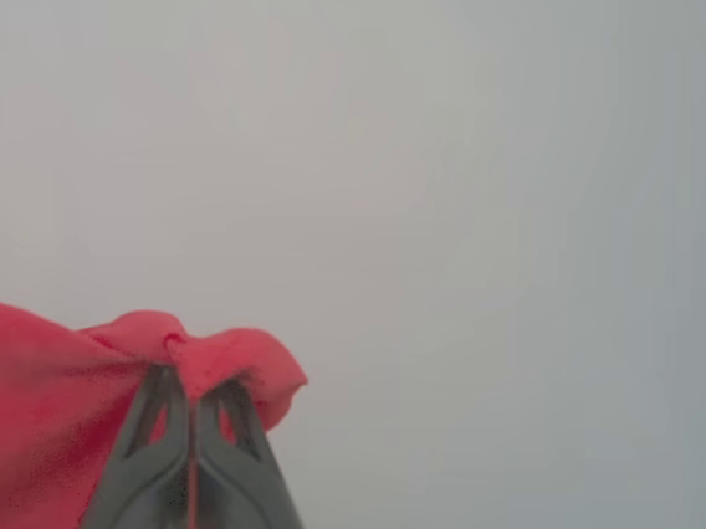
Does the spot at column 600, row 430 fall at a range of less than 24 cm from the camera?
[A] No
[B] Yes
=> A
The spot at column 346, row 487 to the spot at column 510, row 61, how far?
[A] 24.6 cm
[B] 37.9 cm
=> B
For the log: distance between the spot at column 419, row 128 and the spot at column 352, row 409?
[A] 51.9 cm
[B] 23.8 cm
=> B
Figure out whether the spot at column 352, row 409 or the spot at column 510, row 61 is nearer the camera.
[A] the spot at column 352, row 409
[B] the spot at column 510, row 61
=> B
